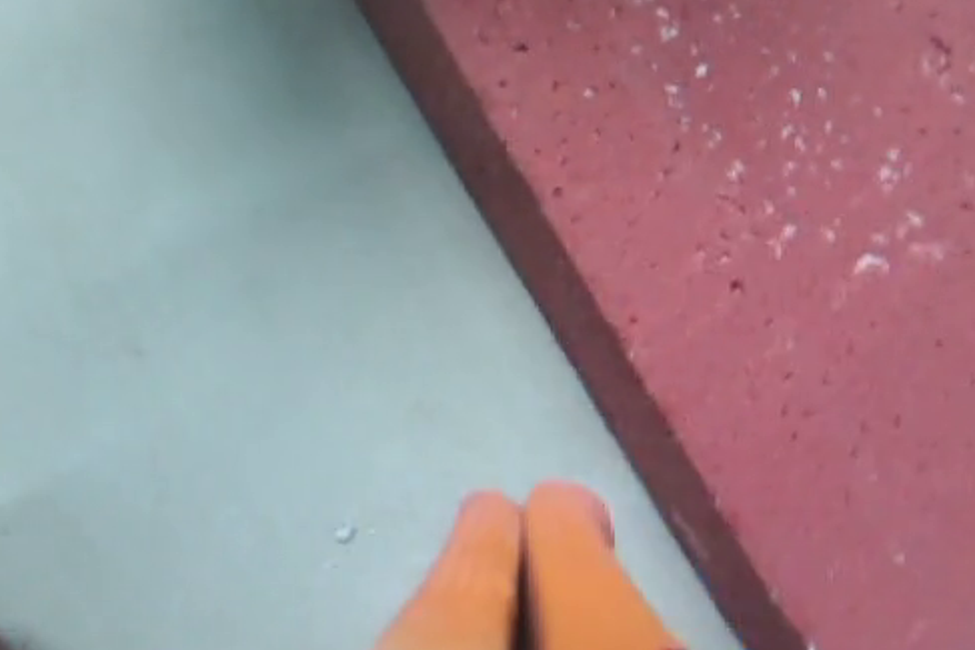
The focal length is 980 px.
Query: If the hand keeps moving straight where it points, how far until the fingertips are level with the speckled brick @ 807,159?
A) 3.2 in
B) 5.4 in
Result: A
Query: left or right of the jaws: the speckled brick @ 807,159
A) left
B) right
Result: B
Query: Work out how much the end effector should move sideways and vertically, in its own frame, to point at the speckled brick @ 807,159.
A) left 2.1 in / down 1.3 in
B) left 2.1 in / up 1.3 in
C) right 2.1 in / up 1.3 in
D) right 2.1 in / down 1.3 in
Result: C
